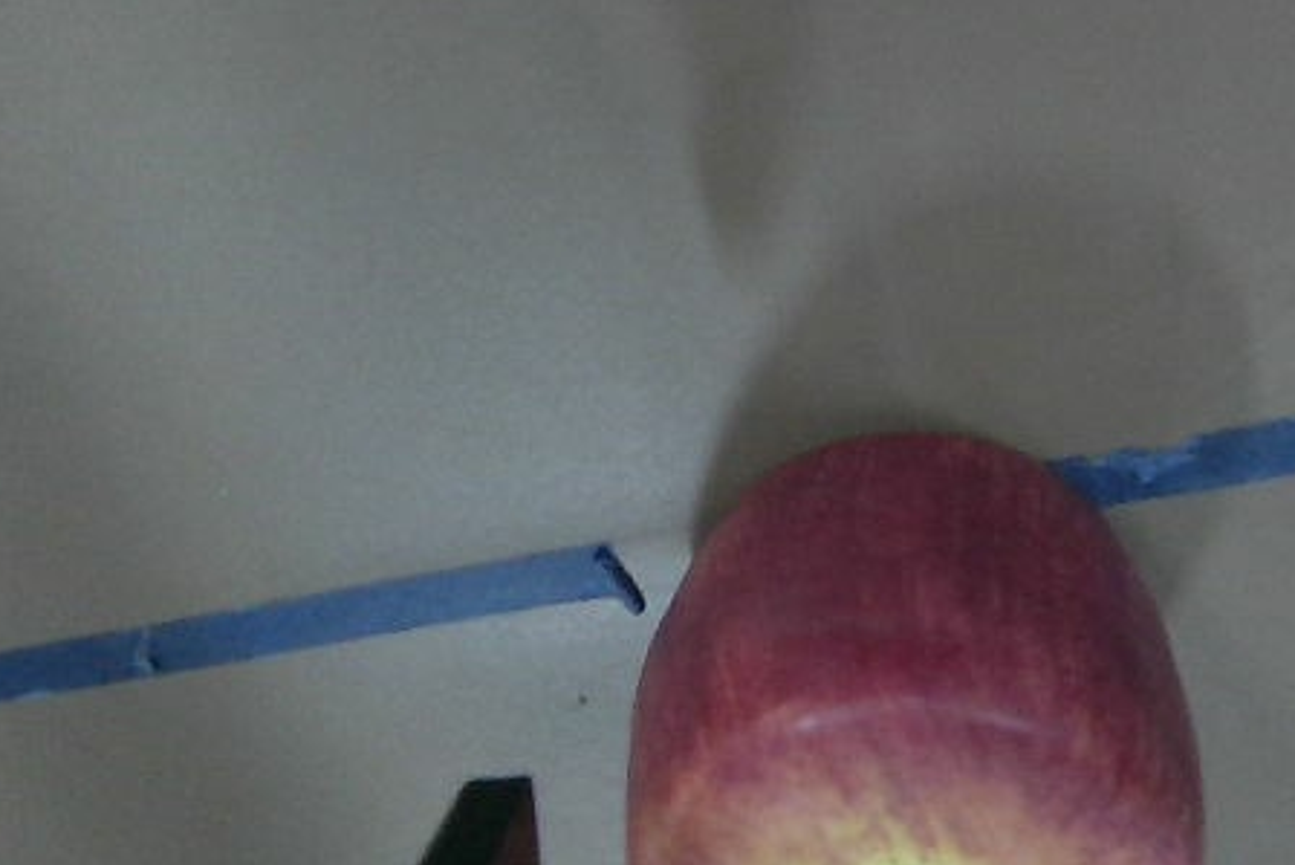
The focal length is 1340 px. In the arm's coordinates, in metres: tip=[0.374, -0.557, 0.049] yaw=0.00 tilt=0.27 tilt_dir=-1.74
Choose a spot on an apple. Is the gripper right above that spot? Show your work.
Apple: at (906, 733)
Spot straight below the gripper: (937, 799)
Offset right in the image: about -0.003 m
Offset up in the image: about 0.016 m
Image right, in the arm's axes = (cos(yaw), sin(yaw)) = (cos(0.00), sin(0.00)) = (1.000, 0.000)
Image up, in the arm's axes = (-sin(yaw), cos(yaw)) = (0.000, 1.000)
Move = offset right * image right + offset up * image up = -0.003 * (1.000, 0.000) + 0.016 * (0.000, 1.000) = (-0.003, 0.016) m
New position = tip + move = (0.374, -0.557) + (-0.003, 0.016) = (0.371, -0.541) m
Distance to move = sqrt((-0.003)^2 + 0.016^2) = 0.016 m
Lined up (within 0.02 m)? 0.016 < 0.02, so yes
